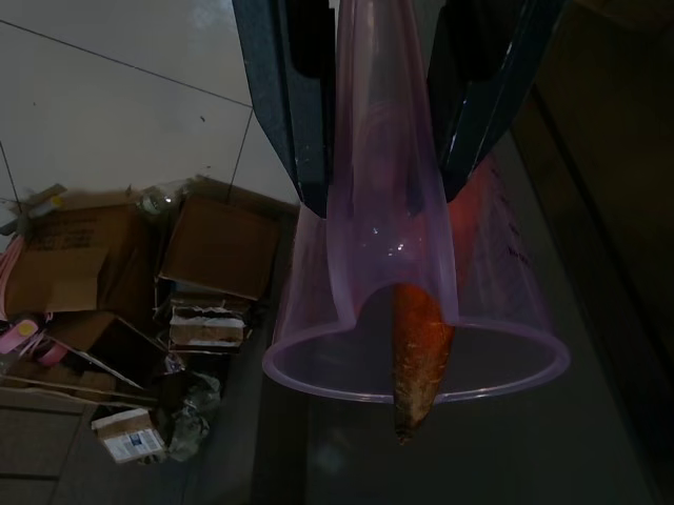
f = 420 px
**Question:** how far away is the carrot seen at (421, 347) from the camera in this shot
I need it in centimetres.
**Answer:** 11.9 cm from the camera.

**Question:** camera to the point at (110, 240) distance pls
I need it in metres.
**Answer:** That's 0.959 m.

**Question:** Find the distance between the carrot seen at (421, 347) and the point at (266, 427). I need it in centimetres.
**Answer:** Just about 80.0 cm.

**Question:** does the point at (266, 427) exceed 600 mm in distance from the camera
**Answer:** Yes.

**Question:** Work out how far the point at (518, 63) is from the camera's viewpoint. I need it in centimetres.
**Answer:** About 6.5 cm.

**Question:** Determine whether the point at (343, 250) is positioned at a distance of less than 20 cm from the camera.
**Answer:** Yes.

